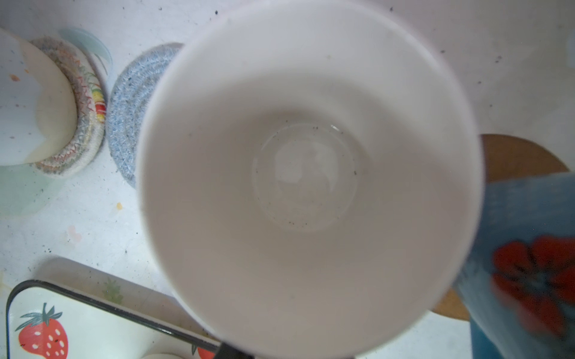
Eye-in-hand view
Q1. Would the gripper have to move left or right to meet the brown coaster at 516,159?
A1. right

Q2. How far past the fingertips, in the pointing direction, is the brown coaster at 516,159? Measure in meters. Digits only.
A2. 0.047

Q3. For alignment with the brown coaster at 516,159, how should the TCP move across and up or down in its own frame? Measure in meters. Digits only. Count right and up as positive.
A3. (0.135, 0.051)

